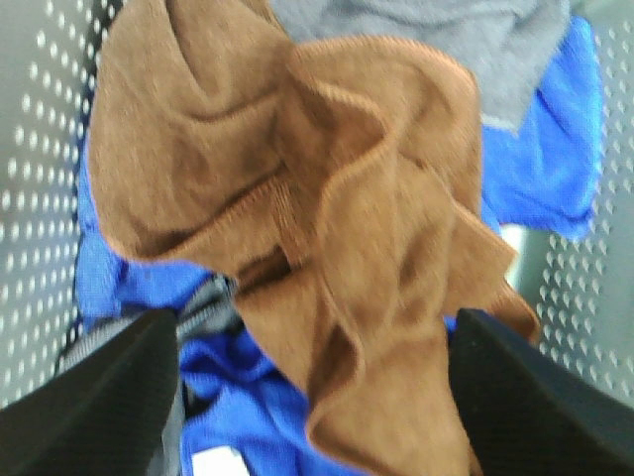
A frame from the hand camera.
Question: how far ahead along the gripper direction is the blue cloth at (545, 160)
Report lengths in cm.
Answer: Around 15.8 cm.

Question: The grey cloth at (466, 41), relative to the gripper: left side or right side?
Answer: Right.

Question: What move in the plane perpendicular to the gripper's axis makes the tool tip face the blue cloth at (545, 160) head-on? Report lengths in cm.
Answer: 12.8 cm right, 0.6 cm up.

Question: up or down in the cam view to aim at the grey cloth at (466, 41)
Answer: Up.

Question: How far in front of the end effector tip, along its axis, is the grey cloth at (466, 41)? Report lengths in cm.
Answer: Around 16.2 cm.

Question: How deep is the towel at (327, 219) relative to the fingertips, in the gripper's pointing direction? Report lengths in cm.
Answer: Around 4.0 cm.

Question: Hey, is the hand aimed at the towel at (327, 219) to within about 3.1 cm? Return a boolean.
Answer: True

